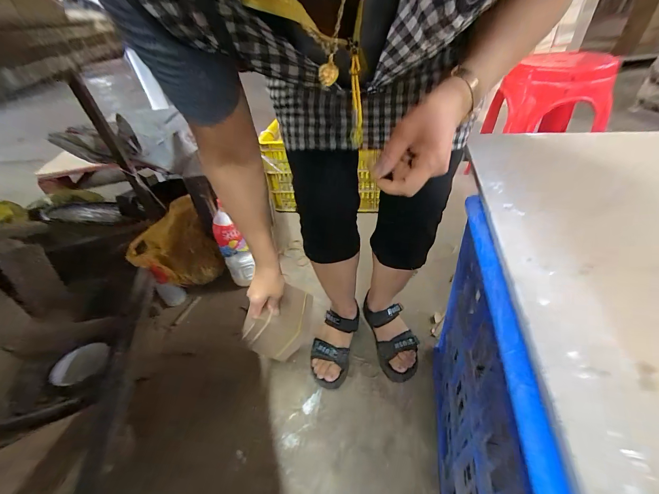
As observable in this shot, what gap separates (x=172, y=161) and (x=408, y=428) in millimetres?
1071

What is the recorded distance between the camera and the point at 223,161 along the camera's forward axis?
0.39 m

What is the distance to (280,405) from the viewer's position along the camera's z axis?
64.4 cm

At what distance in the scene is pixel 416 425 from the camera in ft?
1.95

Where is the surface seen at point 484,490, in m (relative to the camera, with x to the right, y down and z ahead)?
(0.175, 0.275, 0.330)

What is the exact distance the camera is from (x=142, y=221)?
112.4cm

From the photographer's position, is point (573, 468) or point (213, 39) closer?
point (573, 468)

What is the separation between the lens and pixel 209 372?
2.382ft

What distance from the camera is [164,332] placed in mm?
839

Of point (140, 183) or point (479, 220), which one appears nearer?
point (479, 220)

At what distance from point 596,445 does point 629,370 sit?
7.2cm

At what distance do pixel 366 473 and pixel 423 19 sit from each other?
2.231 ft

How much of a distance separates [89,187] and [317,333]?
158.5 centimetres

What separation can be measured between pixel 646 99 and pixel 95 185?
300.4cm

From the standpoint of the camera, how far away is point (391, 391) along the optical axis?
65.0cm

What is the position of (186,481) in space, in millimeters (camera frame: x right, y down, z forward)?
(-266, 435, 543)

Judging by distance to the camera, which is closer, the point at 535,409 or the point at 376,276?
the point at 535,409

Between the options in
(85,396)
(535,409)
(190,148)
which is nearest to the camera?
(535,409)

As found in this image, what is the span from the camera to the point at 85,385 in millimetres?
601

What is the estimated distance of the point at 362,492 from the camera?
1.720 ft

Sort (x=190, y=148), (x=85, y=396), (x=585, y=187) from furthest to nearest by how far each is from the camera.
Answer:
1. (x=190, y=148)
2. (x=85, y=396)
3. (x=585, y=187)

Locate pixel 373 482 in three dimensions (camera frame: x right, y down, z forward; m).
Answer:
(0.080, 0.429, 0.533)

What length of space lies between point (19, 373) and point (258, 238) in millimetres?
715
